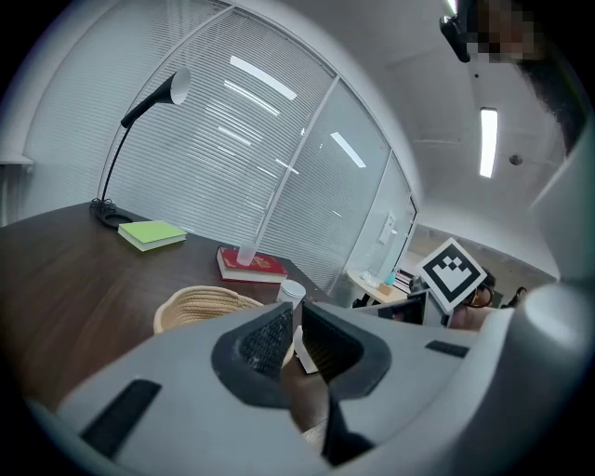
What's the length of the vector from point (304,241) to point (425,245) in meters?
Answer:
~3.396 m
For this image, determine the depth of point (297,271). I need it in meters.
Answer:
~0.803 m
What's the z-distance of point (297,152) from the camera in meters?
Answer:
~0.875 m
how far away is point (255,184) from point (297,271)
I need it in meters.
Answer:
~0.584 m
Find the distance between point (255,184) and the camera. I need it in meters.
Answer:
~0.817 m
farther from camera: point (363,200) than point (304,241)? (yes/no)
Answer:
Yes
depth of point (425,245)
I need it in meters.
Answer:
~2.677 m
